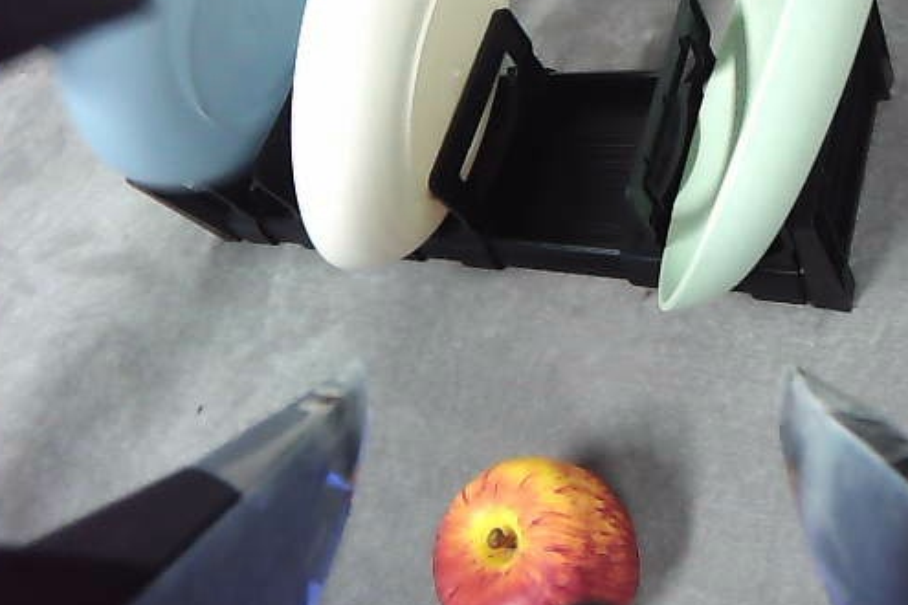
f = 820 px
Lateral shift needed to align the end effector with the apple at 534,541? Give it in m. -> Left 0.014 m.
Please estimate how far the apple at 534,541 lies ahead of the gripper tips along its pointing axis. Give it in m. -> 0.113 m.
To aim the TCP right at the apple at 534,541, is that up or down in the image? -> Down.
